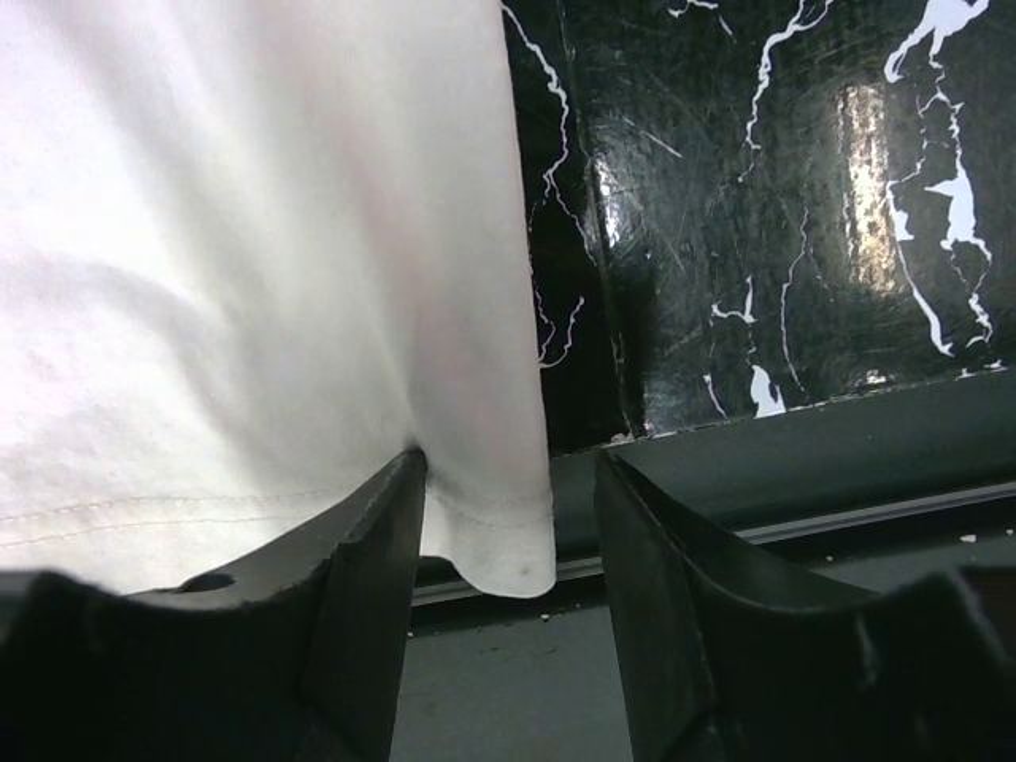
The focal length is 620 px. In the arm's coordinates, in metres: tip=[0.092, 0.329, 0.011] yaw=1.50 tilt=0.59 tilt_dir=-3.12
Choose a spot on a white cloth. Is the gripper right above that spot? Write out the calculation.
White cloth: at (265, 265)
Spot straight below the gripper: (506, 468)
Error right in the image ≈ -0.051 m
Error up in the image ≈ 0.050 m
Image right, in the arm's axes = (cos(yaw), sin(yaw)) = (cos(1.50), sin(1.50)) = (0.071, 0.997)
Image up, in the arm's axes = (-sin(yaw), cos(yaw)) = (-0.997, 0.071)
Move = error right × image right + error up × image up = -0.051 × (0.071, 0.997) + 0.050 × (-0.997, 0.071) = (-0.053, -0.047) m
Goal = tip + move = (0.092, 0.329) + (-0.053, -0.047) = (0.039, 0.282) m
Length of the move = √((-0.053)² + (-0.047)²) = 0.071 m
Lined up (within 0.02 m)? 0.071 ≥ 0.02, so no
